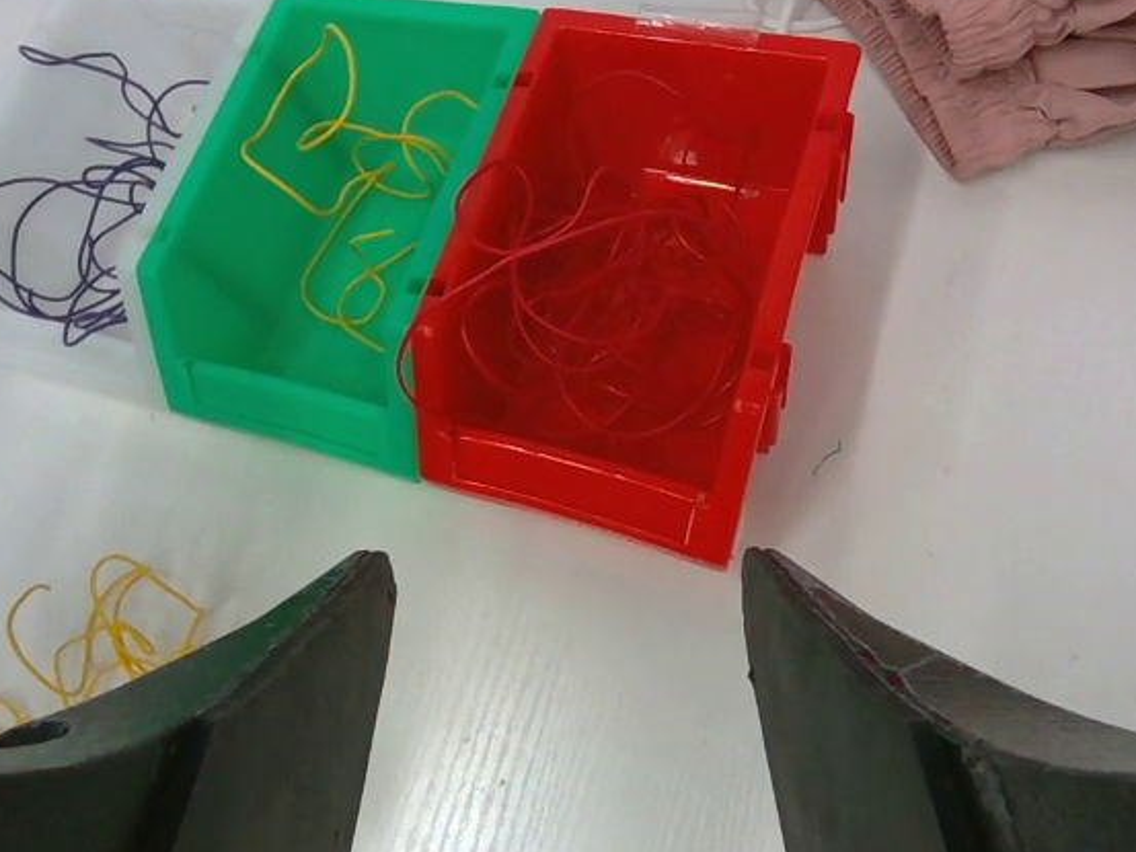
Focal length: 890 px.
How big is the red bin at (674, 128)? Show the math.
True size ≈ 17.9 cm
Edge pixels: (555, 511), (697, 29)
Apparent size = sqrt((697 - 555)^2 + (511 - 29)^2) = 502 px
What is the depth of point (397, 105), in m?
0.38
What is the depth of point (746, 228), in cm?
37.0
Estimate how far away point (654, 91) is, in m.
0.34
